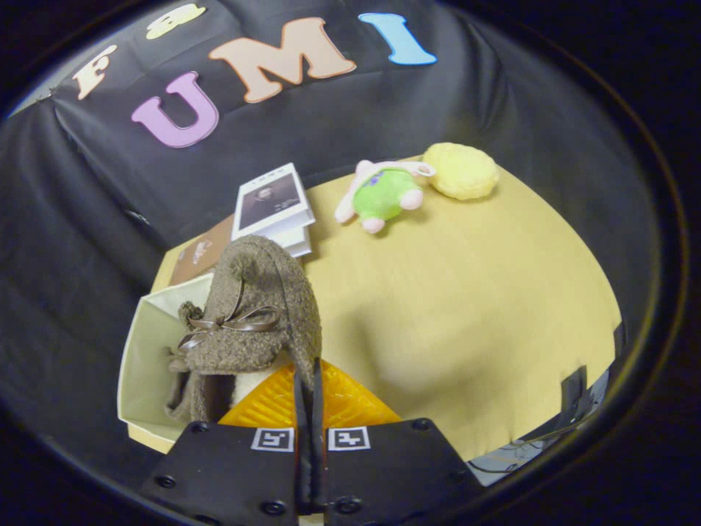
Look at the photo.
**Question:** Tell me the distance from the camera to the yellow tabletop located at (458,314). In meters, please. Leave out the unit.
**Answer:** 0.334

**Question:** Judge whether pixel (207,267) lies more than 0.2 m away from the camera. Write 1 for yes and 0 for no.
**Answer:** 1

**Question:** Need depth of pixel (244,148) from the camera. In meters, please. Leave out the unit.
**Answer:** 0.658

